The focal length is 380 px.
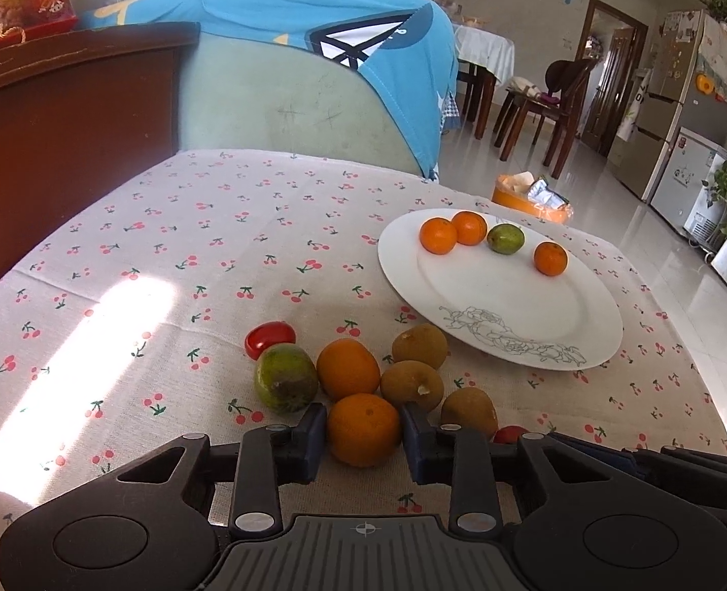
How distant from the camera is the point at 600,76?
12.129 ft

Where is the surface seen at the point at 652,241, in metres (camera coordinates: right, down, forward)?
(1.583, -0.326, 1.631)

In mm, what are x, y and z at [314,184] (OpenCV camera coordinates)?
(-51, -117, 384)

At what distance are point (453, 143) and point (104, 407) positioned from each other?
2264mm

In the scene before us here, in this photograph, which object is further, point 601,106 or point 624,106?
point 601,106

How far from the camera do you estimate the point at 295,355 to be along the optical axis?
167 mm

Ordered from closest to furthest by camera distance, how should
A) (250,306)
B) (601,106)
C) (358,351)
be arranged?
1. (358,351)
2. (250,306)
3. (601,106)

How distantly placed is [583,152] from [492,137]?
1776 mm

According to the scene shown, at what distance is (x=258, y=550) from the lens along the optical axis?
5.1 cm

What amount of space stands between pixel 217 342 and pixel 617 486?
7.46 inches

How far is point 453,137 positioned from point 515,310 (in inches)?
89.19

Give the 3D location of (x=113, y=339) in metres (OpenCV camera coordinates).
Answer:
(-0.141, 0.022, 0.179)

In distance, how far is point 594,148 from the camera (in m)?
3.821

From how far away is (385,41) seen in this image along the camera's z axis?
33.6cm

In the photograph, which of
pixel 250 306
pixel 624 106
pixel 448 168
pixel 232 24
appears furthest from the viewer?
pixel 624 106

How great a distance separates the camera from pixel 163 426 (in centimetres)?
14.9

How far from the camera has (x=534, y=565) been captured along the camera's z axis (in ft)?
0.146

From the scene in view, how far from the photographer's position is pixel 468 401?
165 mm

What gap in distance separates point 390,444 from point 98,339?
0.556ft

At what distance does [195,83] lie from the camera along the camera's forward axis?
38.6cm

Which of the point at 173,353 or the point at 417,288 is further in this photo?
the point at 417,288

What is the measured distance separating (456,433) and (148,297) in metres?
0.199

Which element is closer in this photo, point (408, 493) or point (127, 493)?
point (127, 493)
